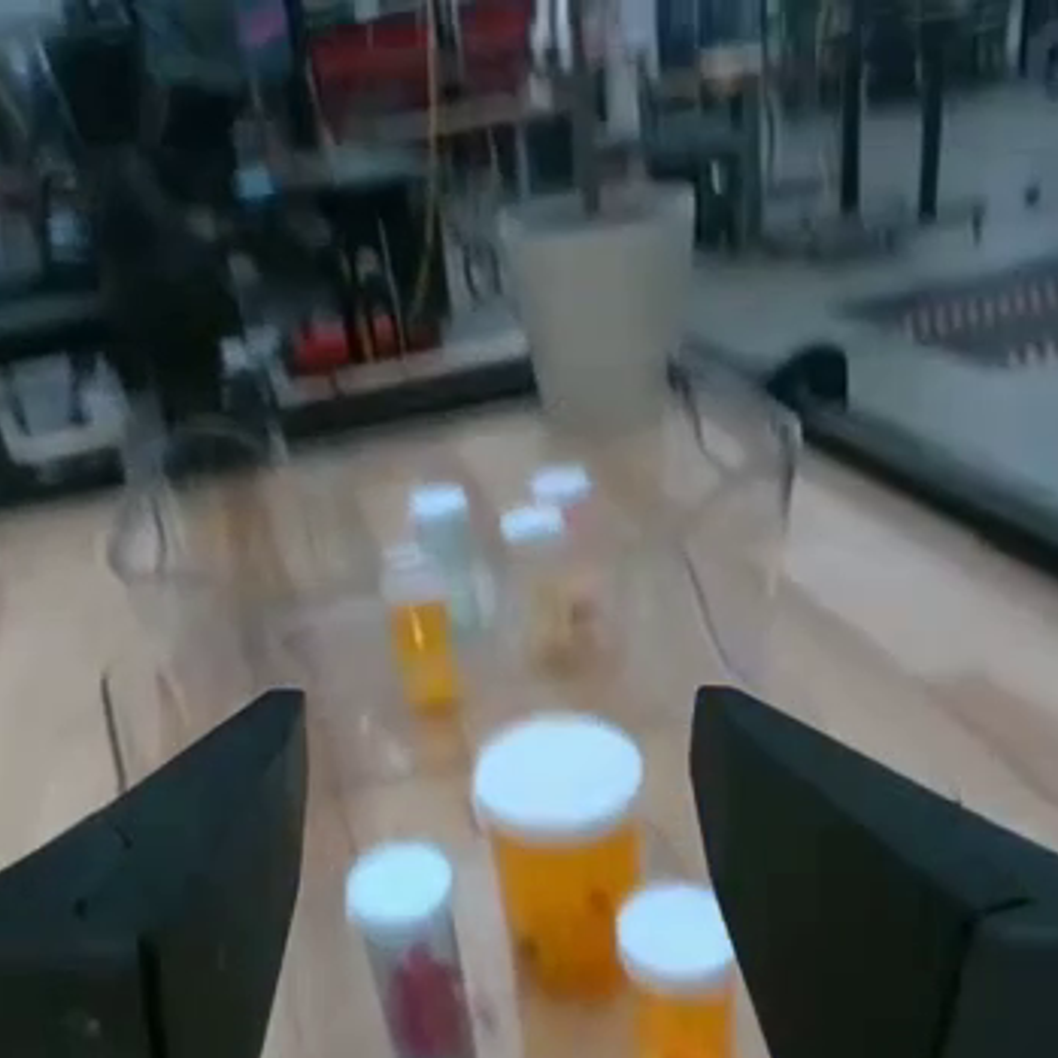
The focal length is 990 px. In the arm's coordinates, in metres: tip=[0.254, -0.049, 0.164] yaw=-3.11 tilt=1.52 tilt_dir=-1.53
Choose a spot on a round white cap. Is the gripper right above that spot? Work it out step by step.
Round white cap: at (401, 874)
Where the gripper would land: below the image
Gap right in the image ≈ -0.026 m
Gap up in the image ≈ 0.105 m
Image right, in the arm's axes = (cos(yaw), sin(yaw)) = (cos(-3.11), sin(-3.11)) = (-1.000, -0.032)
Image up, in the arm's axes = (-sin(yaw), cos(yaw)) = (0.032, -1.000)
Move = gap right × image right + gap up × image up = -0.026 × (-1.000, -0.032) + 0.105 × (0.032, -1.000) = (0.029, -0.104) m
Goal = tip + move = (0.254, -0.049) + (0.029, -0.104) = (0.283, -0.153) m
Length of the move = √(0.029² + (-0.104)²) = 0.108 m
Lined up (within 0.02 m)? 0.108 ≥ 0.02, so no
